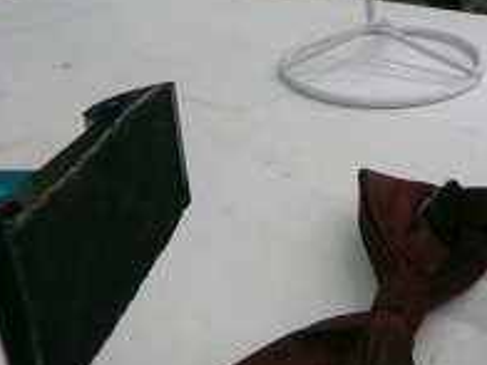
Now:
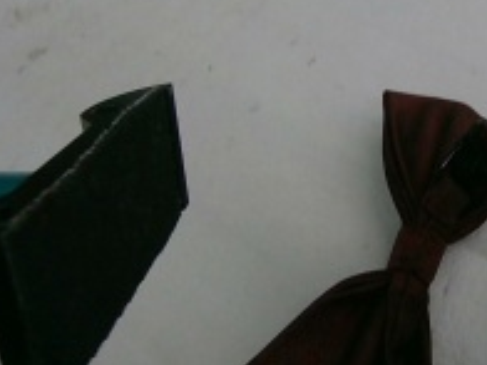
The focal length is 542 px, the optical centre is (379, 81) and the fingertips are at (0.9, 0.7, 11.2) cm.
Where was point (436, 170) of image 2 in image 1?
[413, 220]
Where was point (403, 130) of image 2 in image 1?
[380, 202]
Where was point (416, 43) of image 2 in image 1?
[388, 160]
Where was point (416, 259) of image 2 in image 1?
[397, 298]
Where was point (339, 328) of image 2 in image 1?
[316, 363]
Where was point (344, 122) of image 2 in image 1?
[318, 219]
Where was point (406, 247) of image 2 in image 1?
[387, 290]
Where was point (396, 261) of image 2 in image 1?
[376, 304]
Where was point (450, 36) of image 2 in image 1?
[420, 154]
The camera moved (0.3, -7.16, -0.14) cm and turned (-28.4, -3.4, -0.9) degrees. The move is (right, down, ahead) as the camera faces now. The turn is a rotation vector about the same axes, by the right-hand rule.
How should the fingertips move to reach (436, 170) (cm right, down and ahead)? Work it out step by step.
Same point in image 1: (413, 220)
Lens distortion: small
Without the rotation = (413, 220) rotated by (28.4, 3.4, 0.9) degrees = (446, -54)
Shift in y = -54 - 170 = -224 px
Pixels from centre = -54 - 81 = -135 px
Depth = (focal length · move down - pixels from centre · move ahead) / shift = (542 · (-7.16) - (-135) · (-0.14)) / (-224) = (-3880.72 - 18.9) / (-224) = -3899.62 / (-224) = 17.4 cm
Right of the camera = (x - centre x) · depth / focal length = (436 - 379) · 17.4 / 542 = 1.8 cm
Down from the camera = (y - centre y) · depth / focal length = (170 - 81) · 17.4 / 542 = 2.9 cm
Offset = (right, down, depth) - fingertips = (1.8, 2.9, 17.4) - (0.9, 0.7, 11.2) = (0.9, 2.2, 6.2) cm
Between the fingers? no
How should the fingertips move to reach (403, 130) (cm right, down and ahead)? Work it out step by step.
Same point in image 1: (380, 202)
Lens distortion: small
Without the rotation = (380, 202) rotated by (28.4, 3.4, 0.9) degrees = (413, -72)
Shift in y = -72 - 130 = -202 px
Pixels from centre = -72 - 81 = -153 px
Depth = (focal length · move down - pixels from centre · move ahead) / shift = (542 · (-7.16) - (-153) · (-0.14)) / (-202) = (-3880.72 - 21.42) / (-202) = -3902.14 / (-202) = 19.3 cm
Right of the camera = (x - centre x) · depth / focal length = (403 - 379) · 19.3 / 542 = 0.9 cm
Down from the camera = (y - centre y) · depth / focal length = (130 - 81) · 19.3 / 542 = 1.7 cm
Offset = (right, down, depth) - fingertips = (0.9, 1.7, 19.3) - (0.9, 0.7, 11.2) = (0.0, 1.0, 8.1) cm
Between the fingers? no
